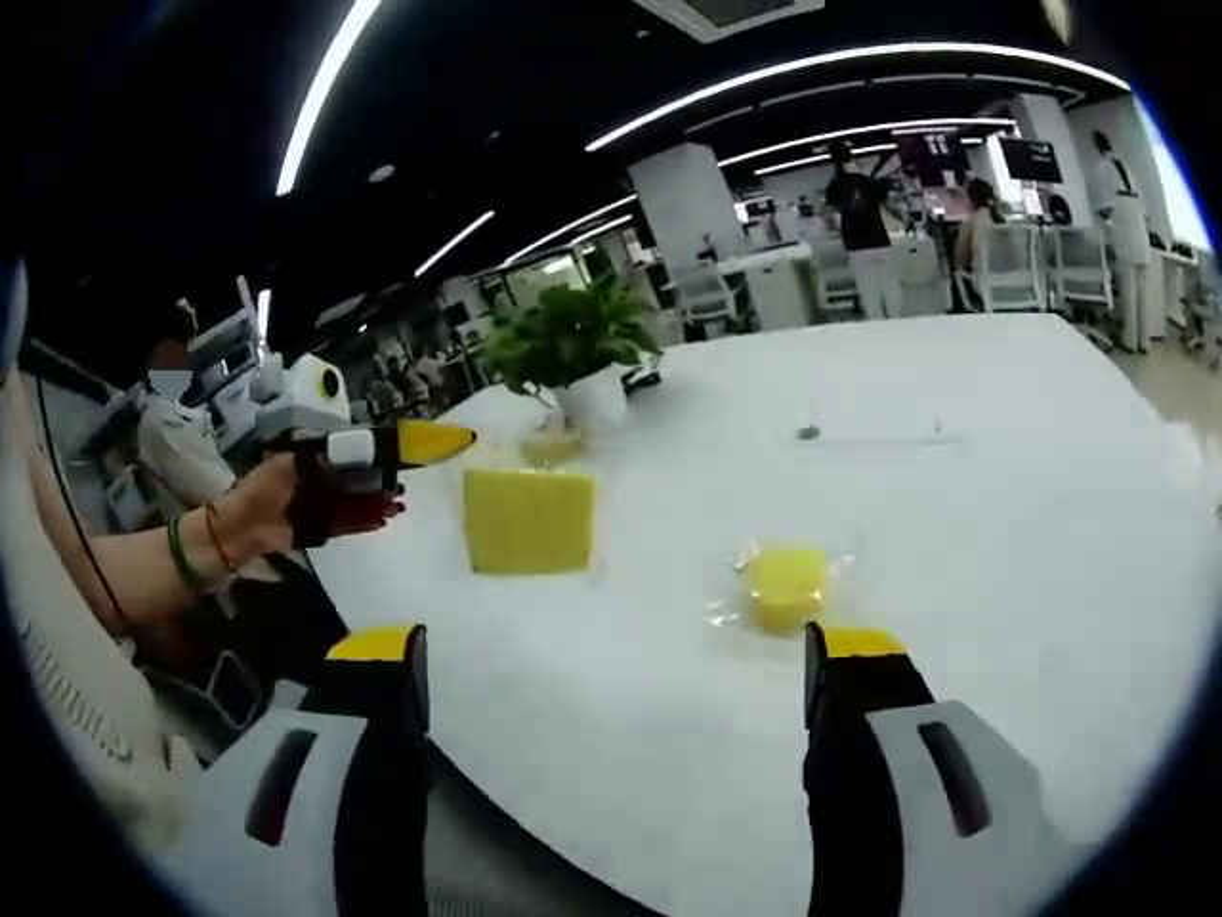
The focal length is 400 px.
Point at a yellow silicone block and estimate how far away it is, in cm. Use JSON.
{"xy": [527, 520], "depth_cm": 23.8}
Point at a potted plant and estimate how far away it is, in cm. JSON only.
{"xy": [566, 344], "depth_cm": 69.4}
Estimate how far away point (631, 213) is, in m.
4.986
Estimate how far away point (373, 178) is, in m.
2.655
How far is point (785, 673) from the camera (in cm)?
27.5
